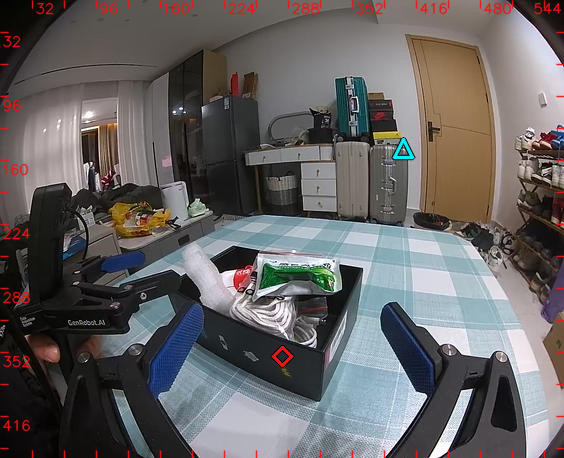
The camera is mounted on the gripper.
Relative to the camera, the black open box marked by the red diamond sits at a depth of 142 mm.
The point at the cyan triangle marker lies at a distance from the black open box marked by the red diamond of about 1875 mm.
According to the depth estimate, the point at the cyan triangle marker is 1512 mm from the camera.
